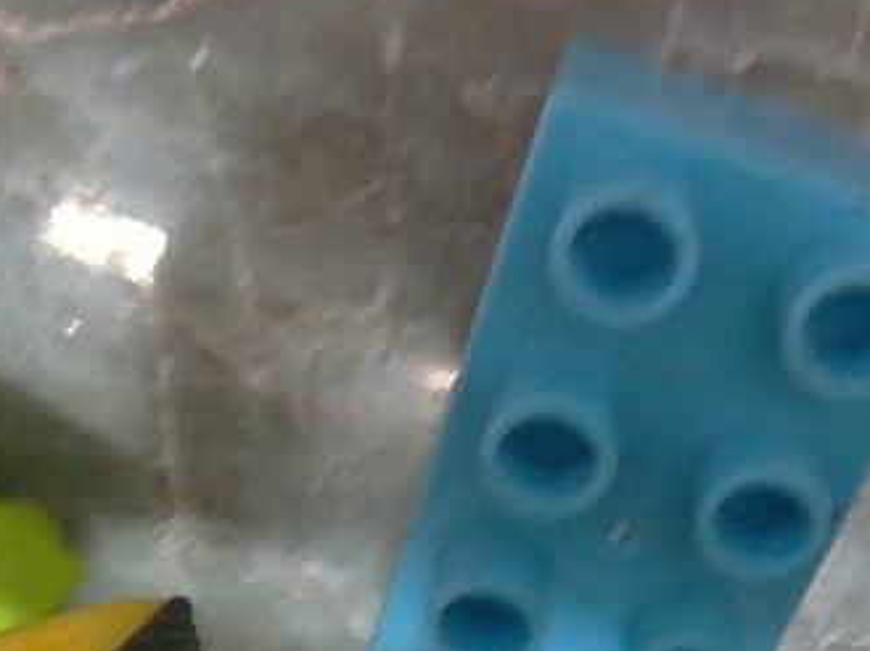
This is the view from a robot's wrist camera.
> Between saying the blue brick @ (725, 284) is on the photo's right and saying it is on the photo's left, which is accurate, the first or the second?
the first
> Suppose I mirror this picture across its vertical axis. Would the blue brick @ (725, 284) then appear on the right or left?
left
